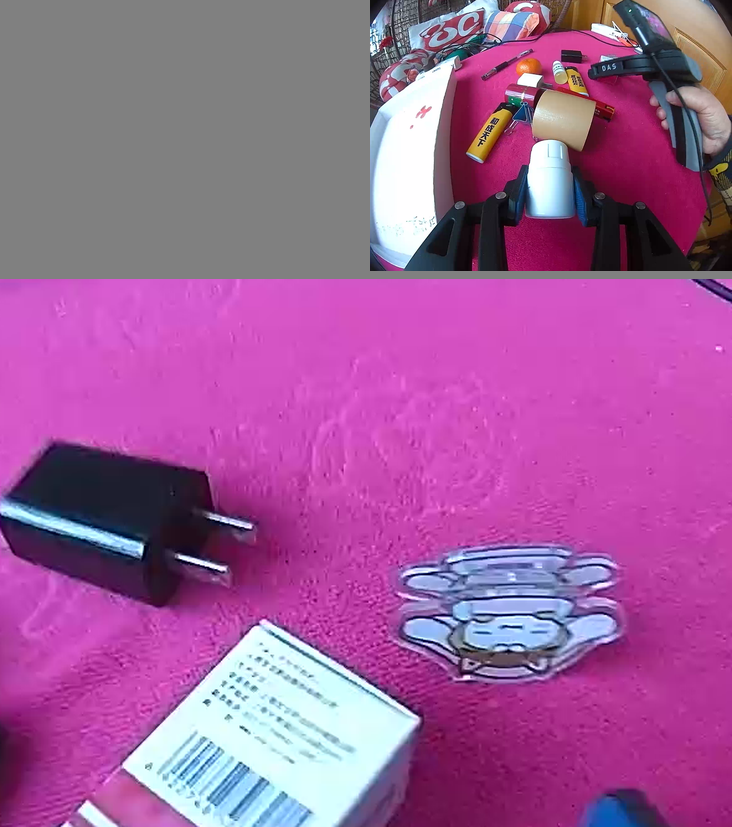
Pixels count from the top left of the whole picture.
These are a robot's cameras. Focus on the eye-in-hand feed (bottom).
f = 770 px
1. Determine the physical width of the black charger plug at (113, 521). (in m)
roughly 0.031 meters
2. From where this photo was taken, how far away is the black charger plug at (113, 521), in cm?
roughly 16.1 centimeters
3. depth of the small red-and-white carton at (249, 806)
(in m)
roughly 0.106 meters
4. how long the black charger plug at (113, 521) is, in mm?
roughly 49 millimeters
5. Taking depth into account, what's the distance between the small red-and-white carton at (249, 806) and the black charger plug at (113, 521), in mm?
roughly 77 millimeters
